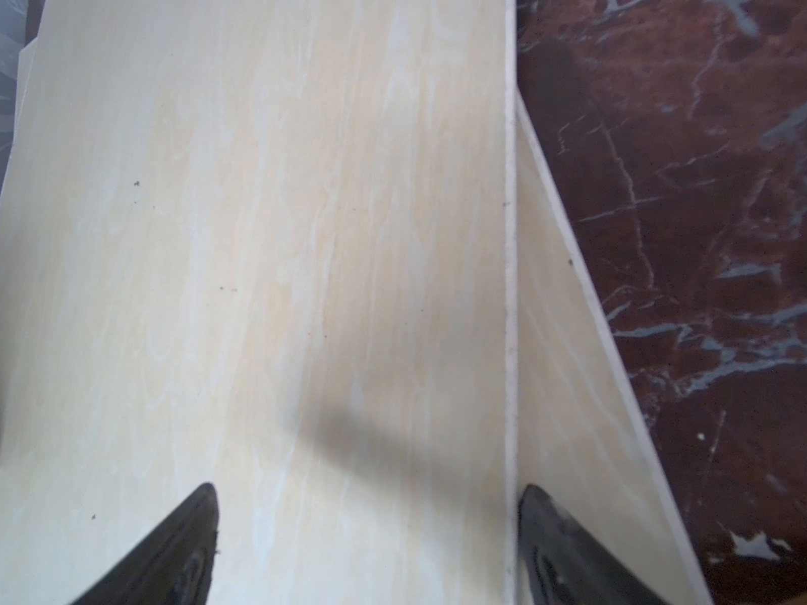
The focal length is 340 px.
Q1. gripper to the pale rectangular plywood board near x=239, y=320 move?? left right up down fwd back
[m] No need to be exact.
A1. left by 0.06; up by 0.02; forward by 0.07

